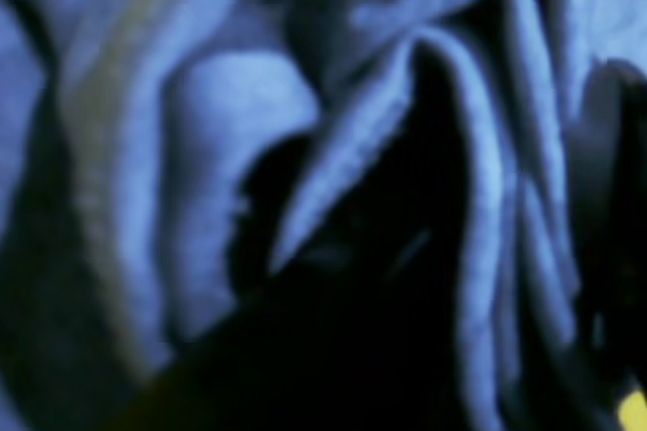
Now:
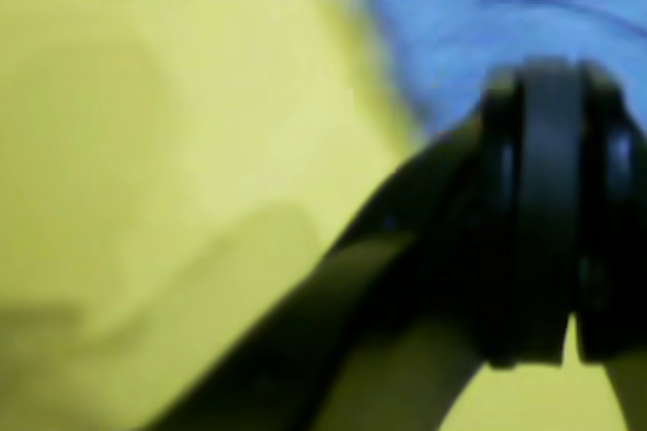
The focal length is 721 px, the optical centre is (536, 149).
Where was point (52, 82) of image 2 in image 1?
out of view
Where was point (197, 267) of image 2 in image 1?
out of view
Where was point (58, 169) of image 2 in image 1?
out of view
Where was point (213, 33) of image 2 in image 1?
out of view
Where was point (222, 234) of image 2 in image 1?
out of view
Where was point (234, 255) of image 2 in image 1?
out of view
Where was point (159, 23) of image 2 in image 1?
out of view
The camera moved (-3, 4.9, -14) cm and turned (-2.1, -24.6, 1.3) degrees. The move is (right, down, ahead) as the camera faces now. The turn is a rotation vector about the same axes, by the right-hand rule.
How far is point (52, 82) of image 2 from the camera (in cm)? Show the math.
Same point in image 1: out of view, so can't triangulate
Depth by eye ≈ 23.0 cm
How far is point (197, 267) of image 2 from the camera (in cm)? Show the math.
Same point in image 1: out of view, so can't triangulate
Depth by eye ≈ 22.8 cm
